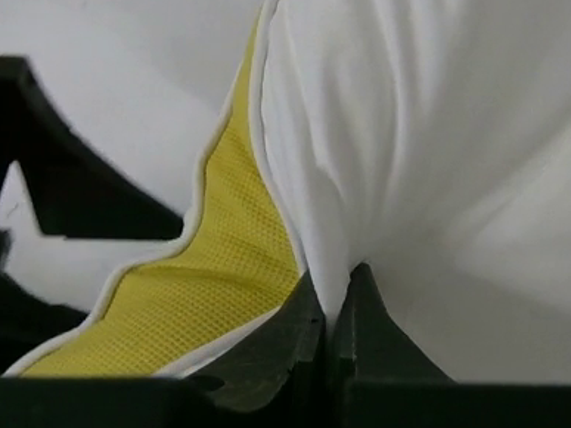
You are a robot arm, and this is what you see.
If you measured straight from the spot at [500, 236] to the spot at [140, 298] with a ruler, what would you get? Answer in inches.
approximately 6.1 in
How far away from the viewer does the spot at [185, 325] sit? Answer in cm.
approximately 15.3 cm
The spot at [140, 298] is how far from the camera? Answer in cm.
approximately 16.3 cm
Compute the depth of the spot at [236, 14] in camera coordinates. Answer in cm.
approximately 39.4 cm
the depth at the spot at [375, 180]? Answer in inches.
approximately 6.5 in
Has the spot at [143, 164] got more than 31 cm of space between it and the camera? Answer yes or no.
yes
